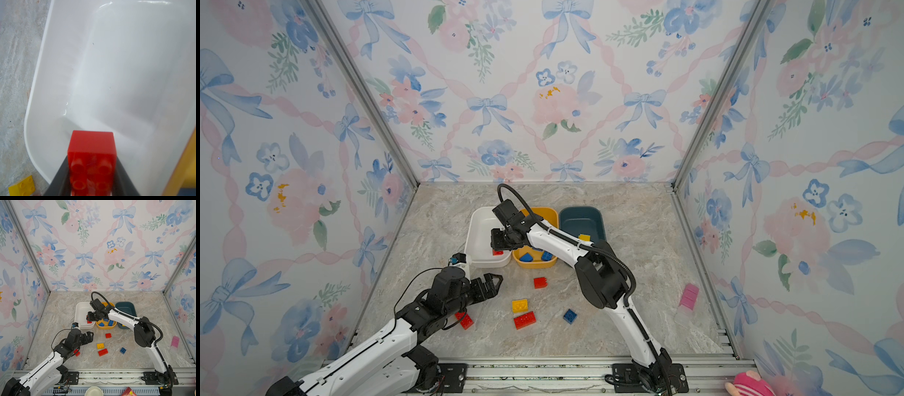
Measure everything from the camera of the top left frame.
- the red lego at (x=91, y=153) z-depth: 6.7 cm
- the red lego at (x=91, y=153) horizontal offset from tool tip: Right 0.1 cm
